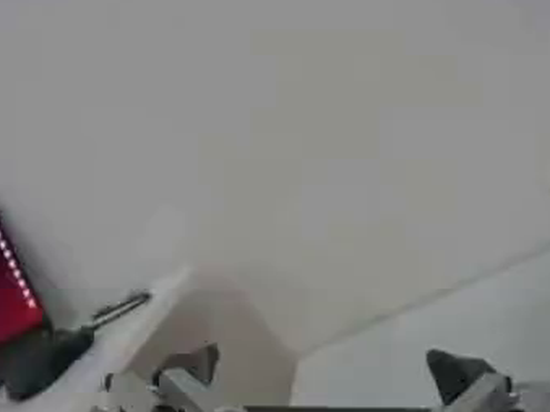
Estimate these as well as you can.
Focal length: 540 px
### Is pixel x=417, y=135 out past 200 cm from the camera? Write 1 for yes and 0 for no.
0

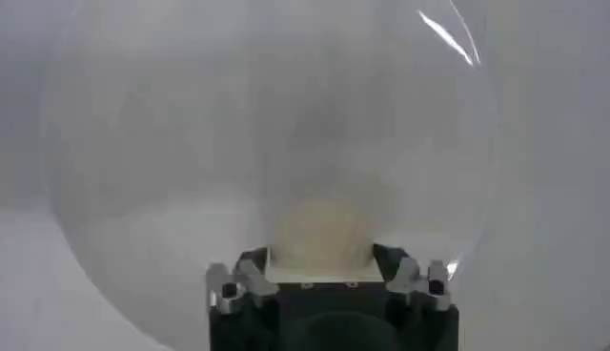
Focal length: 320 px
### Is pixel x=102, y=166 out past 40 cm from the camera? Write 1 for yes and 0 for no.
0

